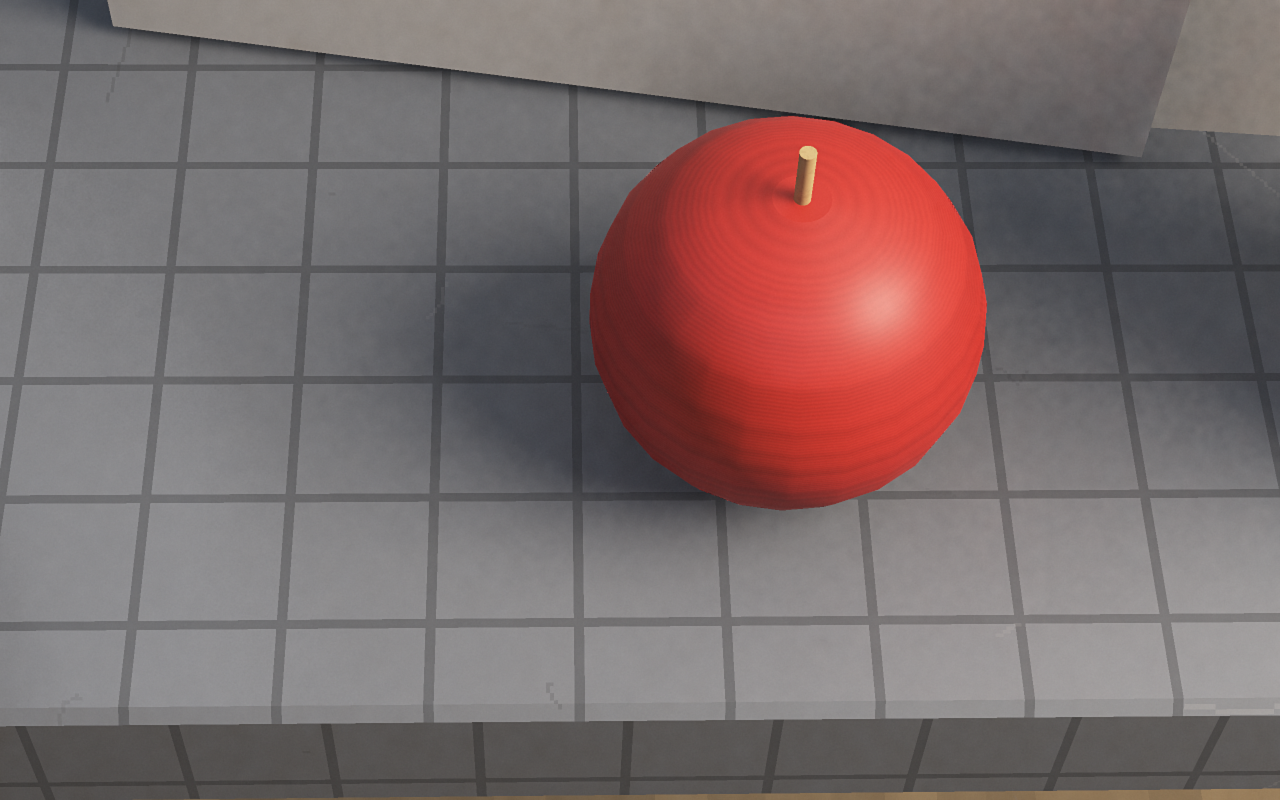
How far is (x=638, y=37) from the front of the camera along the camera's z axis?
0.410 m

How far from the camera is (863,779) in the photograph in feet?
1.237

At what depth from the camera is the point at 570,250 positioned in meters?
0.405

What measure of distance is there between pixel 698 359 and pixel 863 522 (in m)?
0.052

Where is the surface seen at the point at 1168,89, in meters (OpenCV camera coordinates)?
(0.092, -0.054, 0.416)

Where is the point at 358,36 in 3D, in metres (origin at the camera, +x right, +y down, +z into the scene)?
(-0.049, -0.064, 0.420)

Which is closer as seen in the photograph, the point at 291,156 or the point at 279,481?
the point at 279,481

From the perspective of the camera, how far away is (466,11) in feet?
1.348

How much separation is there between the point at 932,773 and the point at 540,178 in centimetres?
12.2

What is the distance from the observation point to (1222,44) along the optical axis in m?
0.406

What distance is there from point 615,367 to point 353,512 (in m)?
0.052

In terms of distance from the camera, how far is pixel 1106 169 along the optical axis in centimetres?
41.9

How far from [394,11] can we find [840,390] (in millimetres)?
122

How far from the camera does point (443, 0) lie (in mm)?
409

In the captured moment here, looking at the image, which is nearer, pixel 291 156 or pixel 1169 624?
pixel 1169 624

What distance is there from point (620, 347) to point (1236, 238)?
12.3cm

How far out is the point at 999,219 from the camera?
16.21 inches

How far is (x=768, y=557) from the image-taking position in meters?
0.373

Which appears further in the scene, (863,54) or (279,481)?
(863,54)

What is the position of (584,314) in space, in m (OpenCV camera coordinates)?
(-0.009, -0.014, 0.398)

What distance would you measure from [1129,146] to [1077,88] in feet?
0.056
